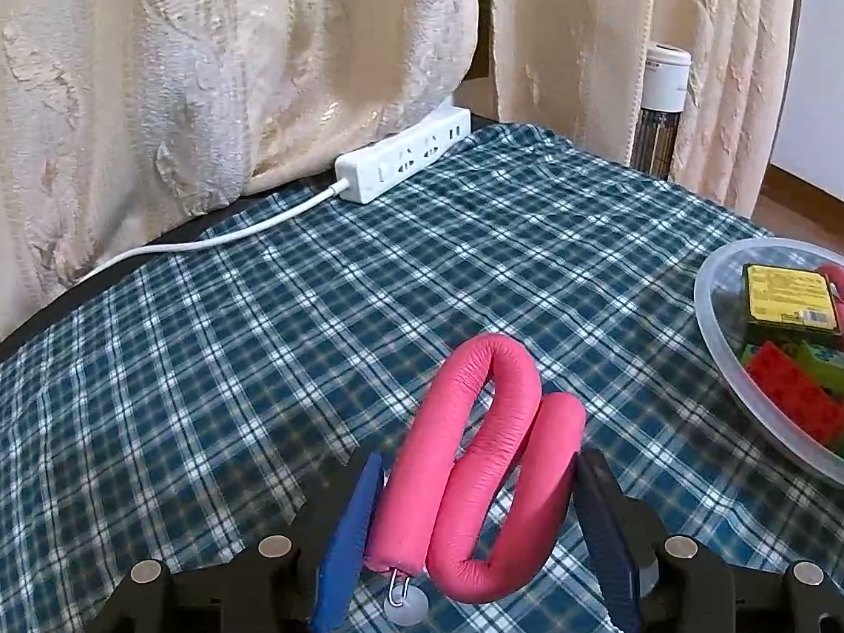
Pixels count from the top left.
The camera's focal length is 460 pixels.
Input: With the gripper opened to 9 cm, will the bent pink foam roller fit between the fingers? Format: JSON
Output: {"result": true}
